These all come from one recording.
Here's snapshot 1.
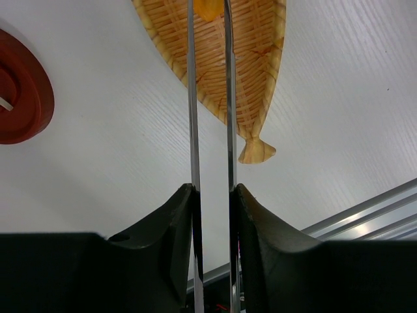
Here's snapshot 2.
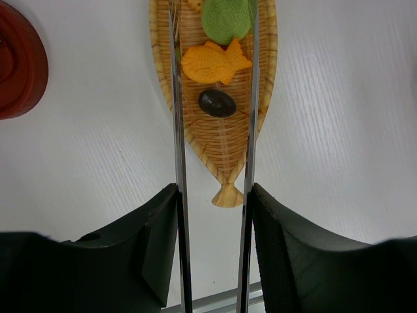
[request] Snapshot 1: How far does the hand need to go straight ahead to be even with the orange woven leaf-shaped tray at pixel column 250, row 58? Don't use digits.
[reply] One hundred thirteen millimetres.
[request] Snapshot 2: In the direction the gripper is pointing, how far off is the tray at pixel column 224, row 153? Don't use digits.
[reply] Seventy-seven millimetres.
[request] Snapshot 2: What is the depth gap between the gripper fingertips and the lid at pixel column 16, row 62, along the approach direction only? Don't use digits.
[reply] One hundred thirty-six millimetres.
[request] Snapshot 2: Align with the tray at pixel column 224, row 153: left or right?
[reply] Right.
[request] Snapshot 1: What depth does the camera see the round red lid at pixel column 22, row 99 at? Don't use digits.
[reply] Two hundred forty-one millimetres.
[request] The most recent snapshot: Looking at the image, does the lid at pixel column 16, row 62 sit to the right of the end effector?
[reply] No.
